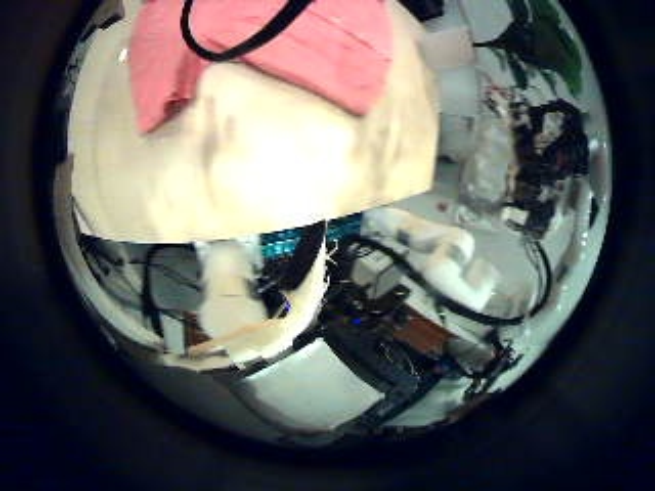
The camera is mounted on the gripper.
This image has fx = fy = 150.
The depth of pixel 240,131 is 8.8 in.
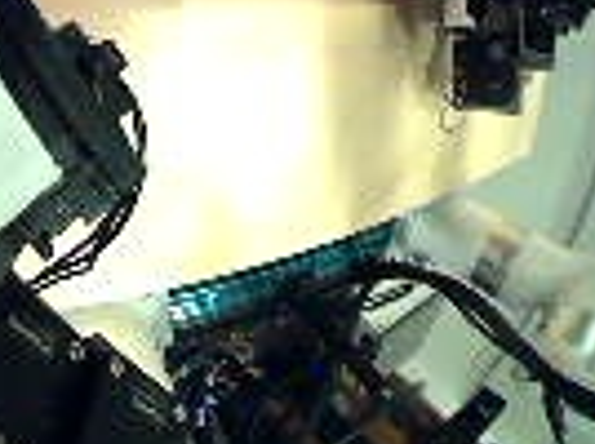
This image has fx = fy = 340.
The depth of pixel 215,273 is 10.4 in.
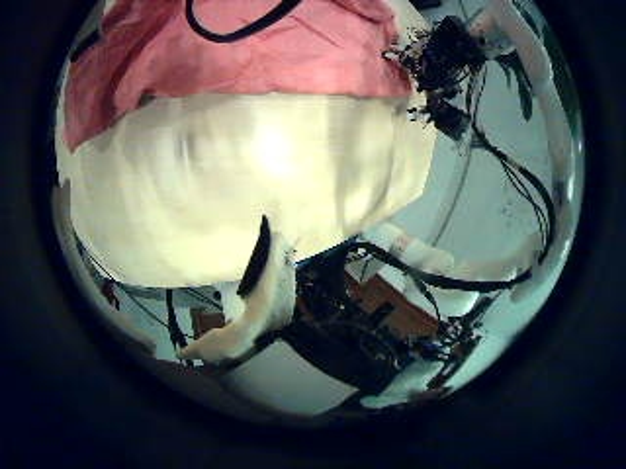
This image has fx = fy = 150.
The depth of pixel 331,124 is 9.5 in.
